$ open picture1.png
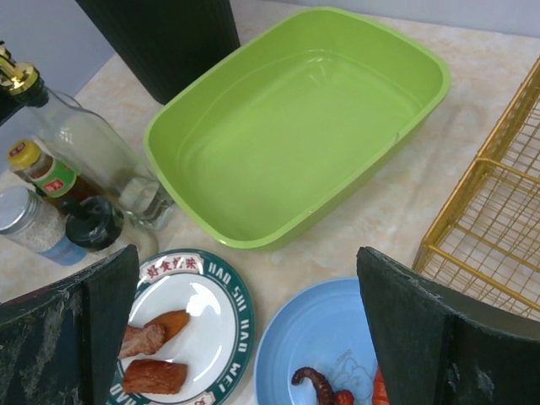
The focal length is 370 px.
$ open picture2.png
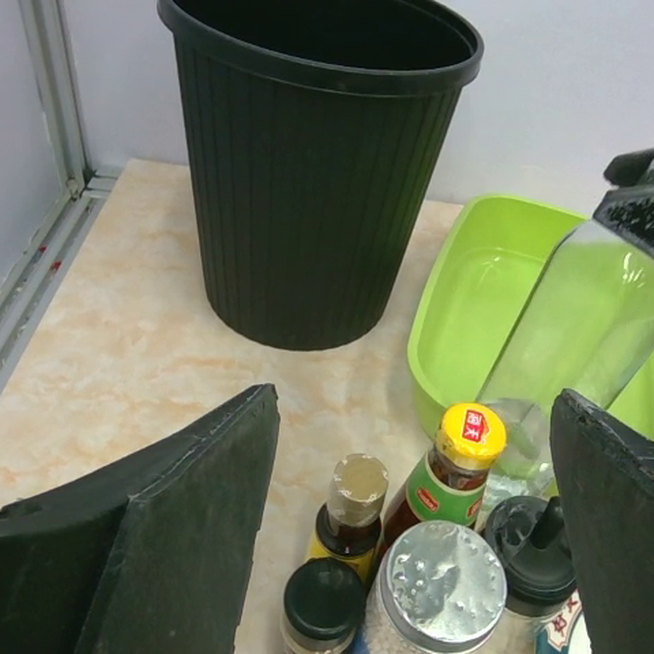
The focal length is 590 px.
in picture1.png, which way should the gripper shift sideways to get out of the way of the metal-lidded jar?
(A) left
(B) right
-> (B)
